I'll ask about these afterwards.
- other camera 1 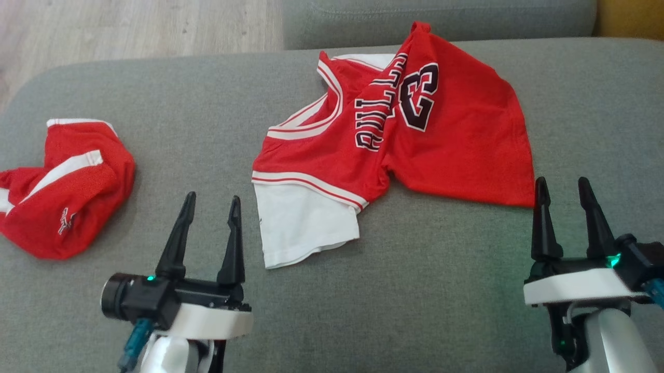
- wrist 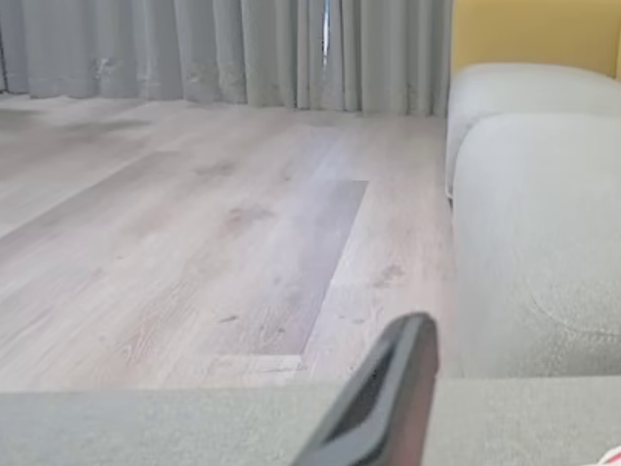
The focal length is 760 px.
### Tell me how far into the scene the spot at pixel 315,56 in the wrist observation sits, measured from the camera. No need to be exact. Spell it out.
three hundred sixty-five centimetres

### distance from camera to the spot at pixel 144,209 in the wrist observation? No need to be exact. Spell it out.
two hundred fourteen centimetres

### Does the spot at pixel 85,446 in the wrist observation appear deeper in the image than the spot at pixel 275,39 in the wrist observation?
no

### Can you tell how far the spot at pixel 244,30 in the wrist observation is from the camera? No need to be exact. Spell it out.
three hundred sixty-six centimetres

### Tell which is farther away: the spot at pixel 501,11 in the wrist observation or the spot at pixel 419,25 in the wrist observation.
the spot at pixel 419,25 in the wrist observation

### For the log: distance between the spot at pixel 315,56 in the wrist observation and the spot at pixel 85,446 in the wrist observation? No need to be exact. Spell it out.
three hundred thirty-eight centimetres

